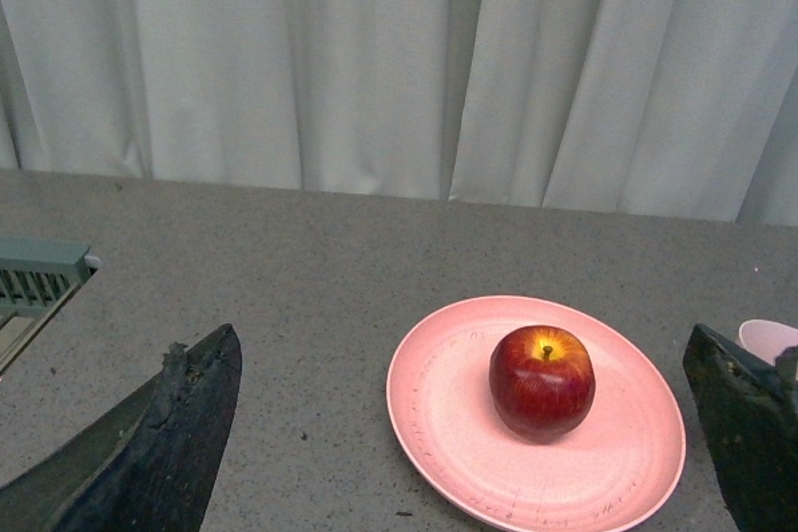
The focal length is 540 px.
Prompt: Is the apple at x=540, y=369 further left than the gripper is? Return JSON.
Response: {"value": false}

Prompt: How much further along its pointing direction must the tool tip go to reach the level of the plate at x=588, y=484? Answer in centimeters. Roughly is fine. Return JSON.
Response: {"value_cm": 16}

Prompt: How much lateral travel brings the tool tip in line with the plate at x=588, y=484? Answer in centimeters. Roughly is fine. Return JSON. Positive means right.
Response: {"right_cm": 12}

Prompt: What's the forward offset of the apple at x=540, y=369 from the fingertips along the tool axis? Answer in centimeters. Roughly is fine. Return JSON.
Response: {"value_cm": 20}

